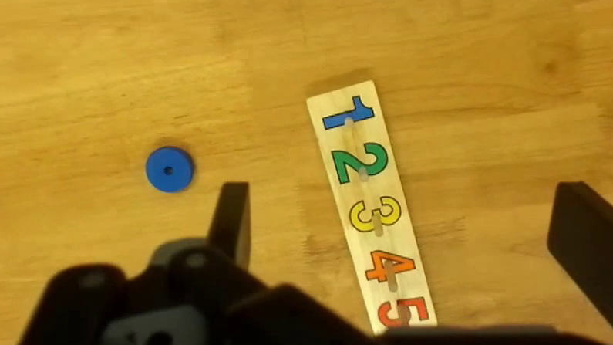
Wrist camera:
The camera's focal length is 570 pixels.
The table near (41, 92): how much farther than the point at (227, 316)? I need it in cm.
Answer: 34.8
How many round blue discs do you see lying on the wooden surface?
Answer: There is one round blue disc.
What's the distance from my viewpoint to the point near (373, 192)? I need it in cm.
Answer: 44.8
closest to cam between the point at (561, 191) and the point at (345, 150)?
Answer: point at (561, 191)
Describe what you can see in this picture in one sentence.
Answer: A pale board with colourful numerals and a row of small pegs lies on a wooden surface near a blue disc, with parts of my black gripper at the edges of the view.
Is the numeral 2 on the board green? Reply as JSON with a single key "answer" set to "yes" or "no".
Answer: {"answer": "yes"}
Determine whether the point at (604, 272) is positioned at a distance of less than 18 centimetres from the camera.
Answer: Yes.
